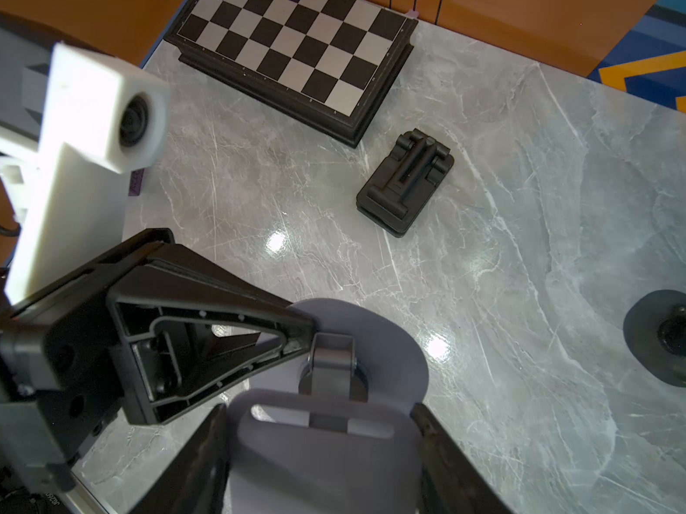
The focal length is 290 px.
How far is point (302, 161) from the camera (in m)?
0.392
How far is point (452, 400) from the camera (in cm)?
31.2
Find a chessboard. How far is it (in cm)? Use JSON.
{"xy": [315, 55], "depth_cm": 37.5}
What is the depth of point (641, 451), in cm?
28.0
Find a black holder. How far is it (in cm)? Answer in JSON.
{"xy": [393, 196], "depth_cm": 32.8}
